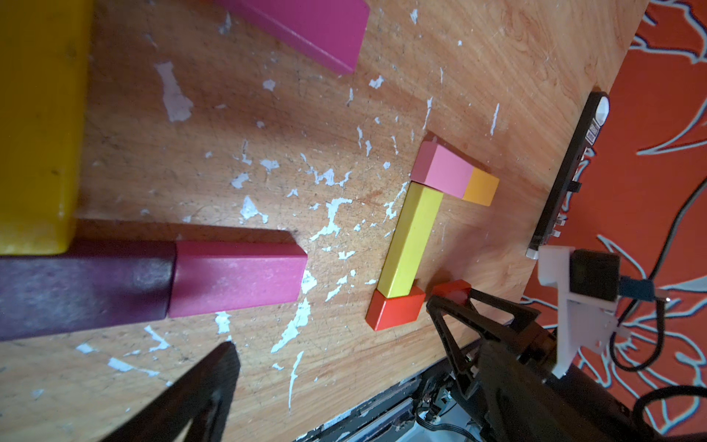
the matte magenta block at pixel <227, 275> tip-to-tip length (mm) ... 58
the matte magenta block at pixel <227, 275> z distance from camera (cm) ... 11.3
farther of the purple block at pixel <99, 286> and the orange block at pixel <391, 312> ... orange block
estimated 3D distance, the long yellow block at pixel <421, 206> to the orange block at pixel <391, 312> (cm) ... 8.8
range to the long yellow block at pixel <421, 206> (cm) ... 18.9
